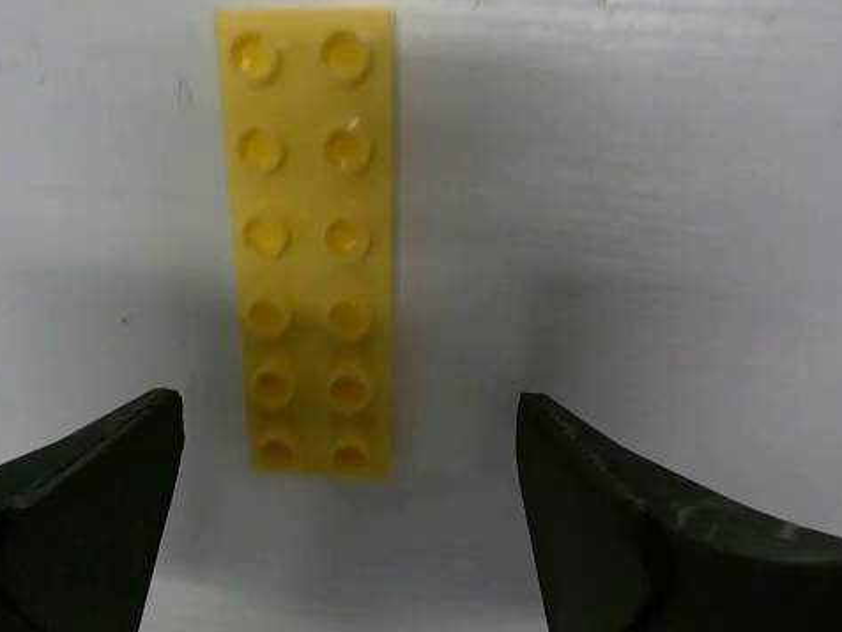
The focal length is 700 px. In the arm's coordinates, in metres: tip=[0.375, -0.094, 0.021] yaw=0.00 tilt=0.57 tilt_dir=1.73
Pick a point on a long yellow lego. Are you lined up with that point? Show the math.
Long yellow lego: at (308, 243)
Spot straight below the gripper: (345, 407)
Offset right in the image ≈ -0.006 m
Offset up in the image ≈ 0.036 m
Image right, in the arm's axes = (cos(yaw), sin(yaw)) = (cos(0.00), sin(0.00)) = (1.000, 0.000)
Image up, in the arm's axes = (-sin(yaw), cos(yaw)) = (0.000, 1.000)
Move = offset right · image right + offset up · image up = -0.006 · (1.000, 0.000) + 0.036 · (0.000, 1.000) = (-0.006, 0.036) m
New position = tip + move = (0.375, -0.094) + (-0.006, 0.036) = (0.369, -0.058) m
Length of the move = √((-0.006)² + 0.036²) = 0.036 m
Lined up (within 0.02 m)? 0.036 ≥ 0.02, so no
